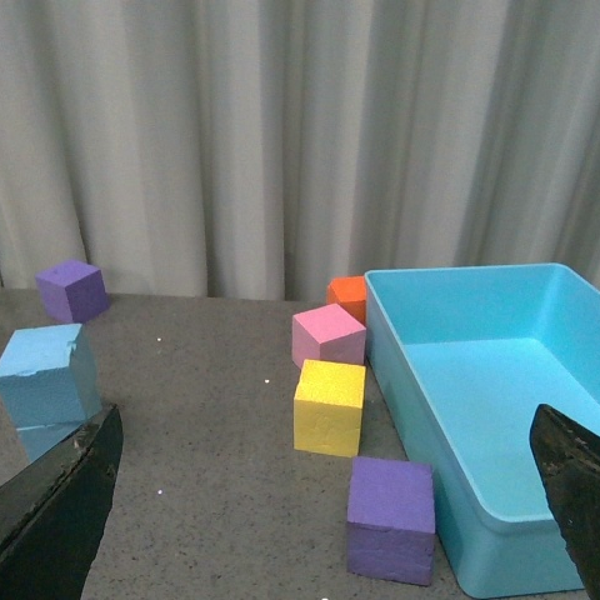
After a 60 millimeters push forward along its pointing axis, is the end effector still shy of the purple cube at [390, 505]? yes
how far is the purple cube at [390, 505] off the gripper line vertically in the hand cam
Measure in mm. down by 216 millimeters
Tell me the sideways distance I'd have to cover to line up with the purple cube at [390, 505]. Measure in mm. right by 70 millimeters
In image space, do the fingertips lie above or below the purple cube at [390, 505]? above
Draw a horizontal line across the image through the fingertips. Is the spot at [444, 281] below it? no
